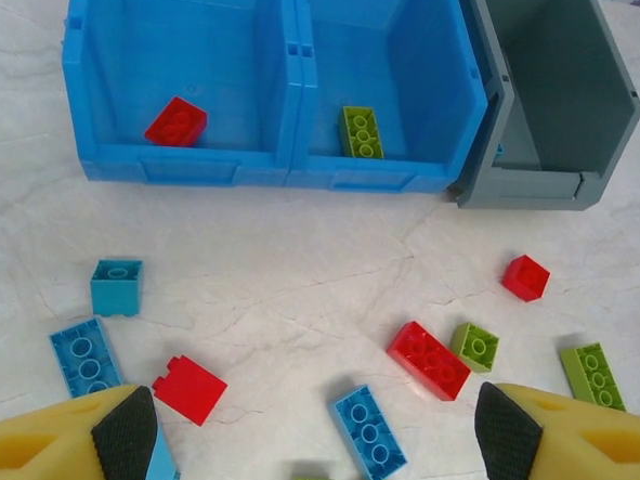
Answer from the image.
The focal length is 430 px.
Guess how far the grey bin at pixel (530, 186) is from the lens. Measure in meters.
Depth: 0.402 meters.

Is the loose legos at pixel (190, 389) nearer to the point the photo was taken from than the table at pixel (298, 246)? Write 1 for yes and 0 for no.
1

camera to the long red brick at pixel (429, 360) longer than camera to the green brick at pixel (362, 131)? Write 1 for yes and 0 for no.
0

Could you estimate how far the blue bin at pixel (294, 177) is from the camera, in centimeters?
Looks like 34.7 centimeters.

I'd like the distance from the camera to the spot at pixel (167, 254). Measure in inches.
13.4 inches.

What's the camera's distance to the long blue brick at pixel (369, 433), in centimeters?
It's about 31.7 centimeters away.

